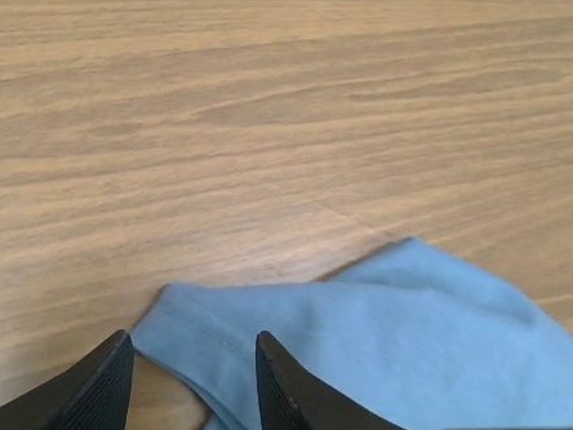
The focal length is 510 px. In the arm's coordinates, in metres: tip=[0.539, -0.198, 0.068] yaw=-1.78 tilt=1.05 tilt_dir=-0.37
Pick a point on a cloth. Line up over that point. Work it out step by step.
Cloth: at (417, 333)
Where the gripper would land: (166, 344)
Offset right in the picture ~ 0.090 m
Offset up in the picture ~ 0.004 m
Picture right, in the arm's axes = (cos(yaw), sin(yaw)) = (cos(-1.78), sin(-1.78)) = (-0.208, -0.978)
Picture up, in the arm's axes = (-sin(yaw), cos(yaw)) = (0.978, -0.208)
Move = offset right * picture right + offset up * picture up = 0.090 * (-0.208, -0.978) + 0.004 * (0.978, -0.208) = (-0.015, -0.089) m
Goal = tip + move = (0.539, -0.198) + (-0.015, -0.089) = (0.524, -0.287) m
Distance to move = sqrt((-0.015)**2 + (-0.089)**2) = 0.090 m
Lined up already (within 0.02 m)? 0.090 >= 0.02, so no
